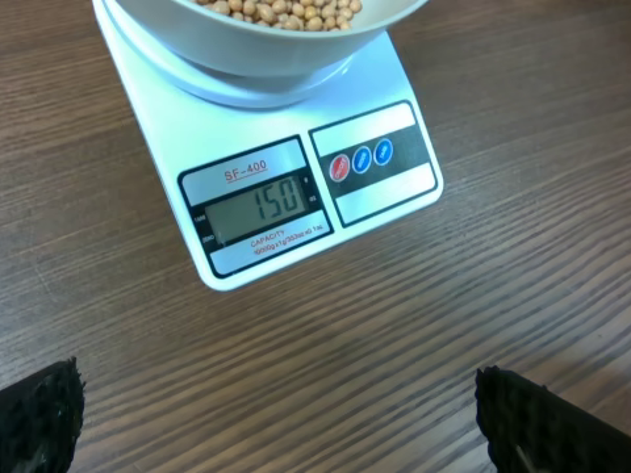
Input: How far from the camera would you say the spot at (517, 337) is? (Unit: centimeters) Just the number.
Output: 27.4
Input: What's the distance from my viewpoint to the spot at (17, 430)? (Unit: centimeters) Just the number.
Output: 7.1
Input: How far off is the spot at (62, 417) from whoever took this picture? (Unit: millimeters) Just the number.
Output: 85
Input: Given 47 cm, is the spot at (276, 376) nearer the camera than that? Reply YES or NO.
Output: YES.
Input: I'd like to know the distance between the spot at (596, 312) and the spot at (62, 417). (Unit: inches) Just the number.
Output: 12.7
